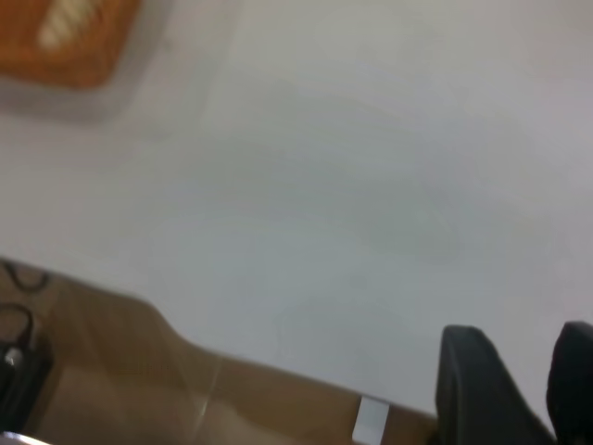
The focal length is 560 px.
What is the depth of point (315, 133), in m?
0.52
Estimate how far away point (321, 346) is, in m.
0.44
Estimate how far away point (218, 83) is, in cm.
53.8
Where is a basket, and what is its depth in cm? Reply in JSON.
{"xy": [56, 65], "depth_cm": 44.2}
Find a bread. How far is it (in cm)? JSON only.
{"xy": [75, 22], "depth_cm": 49.2}
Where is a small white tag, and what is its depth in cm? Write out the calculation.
Pixel: (372, 420)
Edge pixels: (356, 418), (385, 425)
Span in the image = √((385 − 356)² + (425 − 418)²) = 30 px
Real span ≈ 2.2 cm
Depth = focal length × real span / span in the image = 560 × 2.2 / 30 = 41.1 cm
